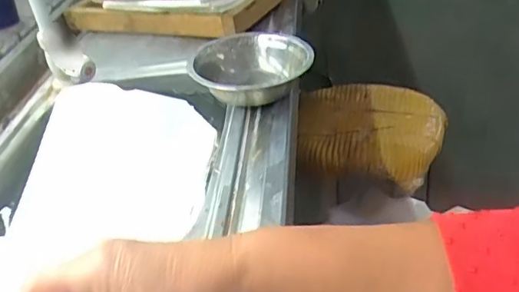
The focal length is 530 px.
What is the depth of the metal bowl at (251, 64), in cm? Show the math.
Opposite edges: (187, 63), (313, 63)
Real size ~ 17.5 cm
Apparent size = 313 - 187 = 126 px
Distance = focal length * real size / apparent size = 530 * 17.5 / 126 = 73.6 cm
